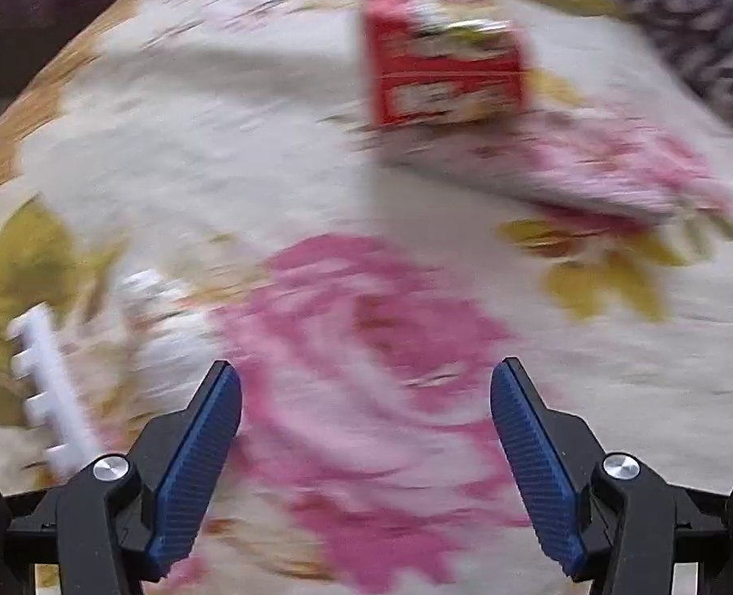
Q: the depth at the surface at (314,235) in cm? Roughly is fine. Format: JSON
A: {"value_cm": 23}
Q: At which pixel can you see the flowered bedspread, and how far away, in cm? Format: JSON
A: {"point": [232, 166], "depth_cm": 26}
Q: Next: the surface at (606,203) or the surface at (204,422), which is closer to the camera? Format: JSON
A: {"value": "surface at (204,422)"}
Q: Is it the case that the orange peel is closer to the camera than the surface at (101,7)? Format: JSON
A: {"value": null}
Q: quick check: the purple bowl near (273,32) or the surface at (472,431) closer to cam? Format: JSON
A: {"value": null}
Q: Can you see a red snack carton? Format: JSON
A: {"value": true}
